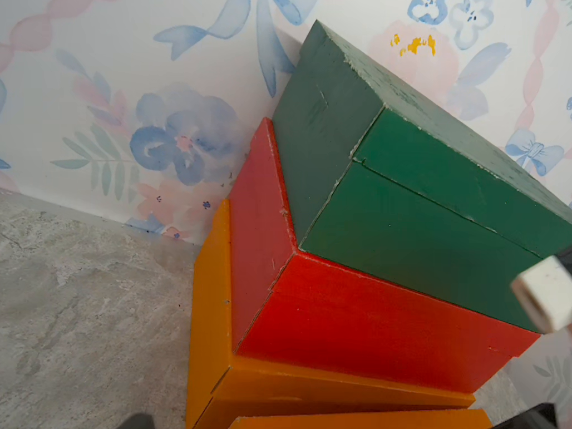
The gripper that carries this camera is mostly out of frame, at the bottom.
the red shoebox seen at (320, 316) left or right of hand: left
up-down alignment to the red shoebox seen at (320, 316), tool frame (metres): down by 0.13
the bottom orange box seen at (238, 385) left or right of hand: left
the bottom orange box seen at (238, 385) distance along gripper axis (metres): 0.17
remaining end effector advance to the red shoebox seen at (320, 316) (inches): 7
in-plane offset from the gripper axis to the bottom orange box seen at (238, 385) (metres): left by 0.09, down by 0.19
